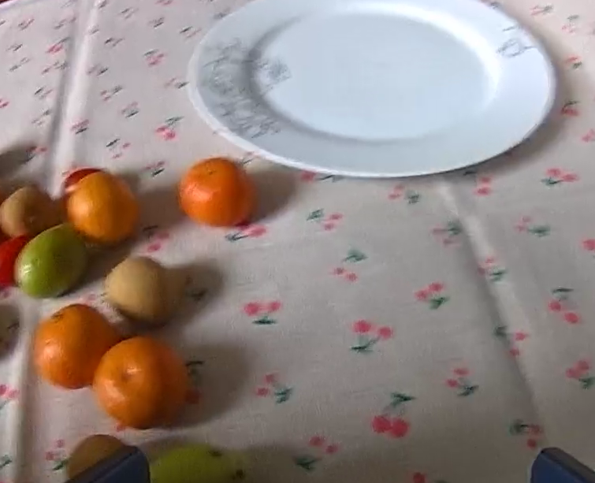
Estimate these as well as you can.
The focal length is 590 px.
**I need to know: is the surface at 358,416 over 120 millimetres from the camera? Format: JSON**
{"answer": true}

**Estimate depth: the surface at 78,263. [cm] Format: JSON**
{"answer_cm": 24.2}

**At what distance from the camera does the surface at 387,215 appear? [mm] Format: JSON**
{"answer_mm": 260}

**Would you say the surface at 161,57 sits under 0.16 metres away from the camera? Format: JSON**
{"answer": false}

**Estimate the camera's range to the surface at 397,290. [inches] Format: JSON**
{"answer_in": 9.2}

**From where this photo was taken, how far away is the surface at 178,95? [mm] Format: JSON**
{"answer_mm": 333}

